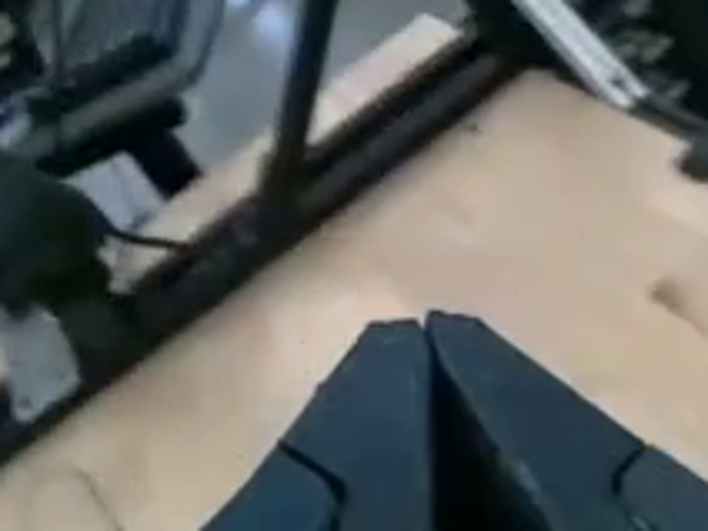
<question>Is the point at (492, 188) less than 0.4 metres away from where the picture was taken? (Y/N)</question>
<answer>N</answer>
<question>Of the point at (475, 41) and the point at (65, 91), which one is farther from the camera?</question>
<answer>The point at (65, 91)</answer>
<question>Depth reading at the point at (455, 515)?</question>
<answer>0.091 metres</answer>
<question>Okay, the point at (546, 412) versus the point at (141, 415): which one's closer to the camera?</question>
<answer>The point at (546, 412)</answer>
